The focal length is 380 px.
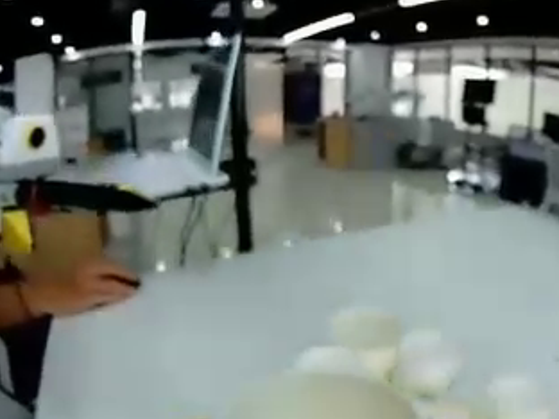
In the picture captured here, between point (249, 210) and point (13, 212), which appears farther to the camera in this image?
point (249, 210)

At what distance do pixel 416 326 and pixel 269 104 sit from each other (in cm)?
566.5

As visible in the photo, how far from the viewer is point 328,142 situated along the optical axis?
5451mm

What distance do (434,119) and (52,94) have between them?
20.250 ft

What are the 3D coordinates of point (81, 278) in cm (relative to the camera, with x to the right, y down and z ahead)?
(-31.3, 9.8, 53.3)

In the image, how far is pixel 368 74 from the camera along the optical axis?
5.438m

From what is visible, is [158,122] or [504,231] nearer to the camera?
[504,231]

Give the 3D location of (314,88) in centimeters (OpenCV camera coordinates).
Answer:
(50.8, -188.7, 568.5)

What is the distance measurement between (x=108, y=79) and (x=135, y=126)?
93.3 centimetres

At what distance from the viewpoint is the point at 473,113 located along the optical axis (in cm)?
423.9

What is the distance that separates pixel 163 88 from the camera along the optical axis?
18.496 ft

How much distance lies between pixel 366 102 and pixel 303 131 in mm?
1067

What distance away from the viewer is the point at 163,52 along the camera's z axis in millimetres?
5462

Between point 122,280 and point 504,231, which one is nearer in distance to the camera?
point 122,280

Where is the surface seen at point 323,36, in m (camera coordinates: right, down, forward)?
(0.618, -2.711, 5.467)

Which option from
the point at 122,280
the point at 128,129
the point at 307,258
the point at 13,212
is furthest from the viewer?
the point at 128,129

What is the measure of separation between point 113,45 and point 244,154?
584.8cm

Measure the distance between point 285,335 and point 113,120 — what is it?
6.083 metres

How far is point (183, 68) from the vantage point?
560.5 cm

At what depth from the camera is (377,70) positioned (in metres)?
5.399

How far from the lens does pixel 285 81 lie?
18.692 feet

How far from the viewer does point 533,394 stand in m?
0.222

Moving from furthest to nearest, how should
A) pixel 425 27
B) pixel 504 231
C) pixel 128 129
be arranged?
1. pixel 128 129
2. pixel 425 27
3. pixel 504 231
